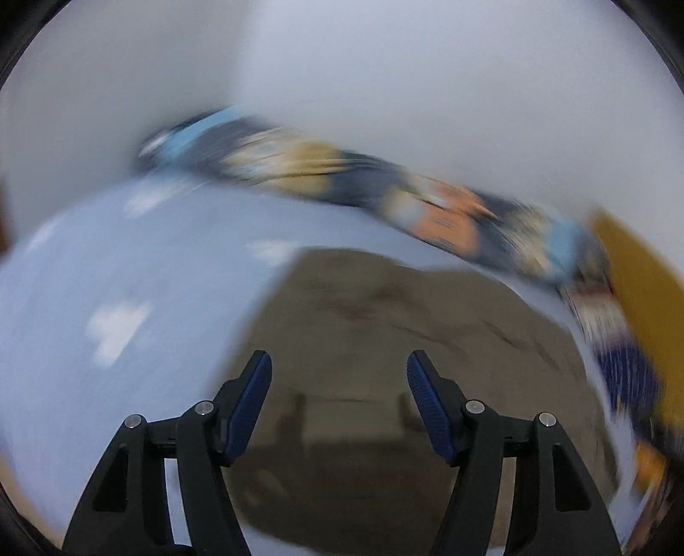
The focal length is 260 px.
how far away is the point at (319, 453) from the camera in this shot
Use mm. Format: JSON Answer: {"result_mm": 138}
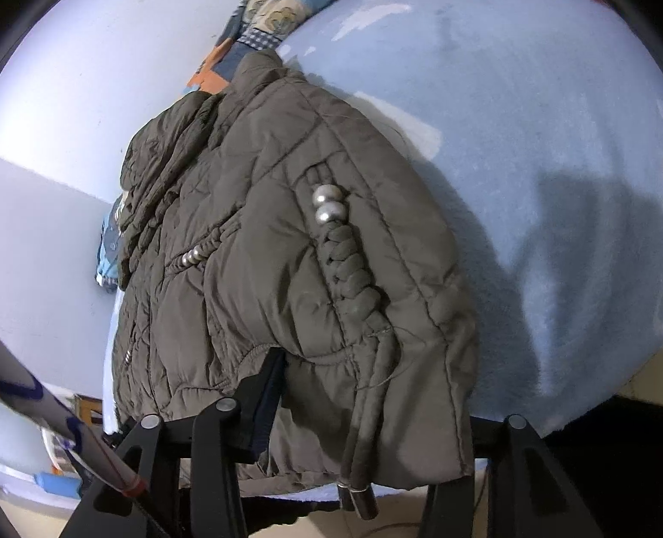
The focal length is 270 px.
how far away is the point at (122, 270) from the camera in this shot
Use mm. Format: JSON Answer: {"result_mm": 376}
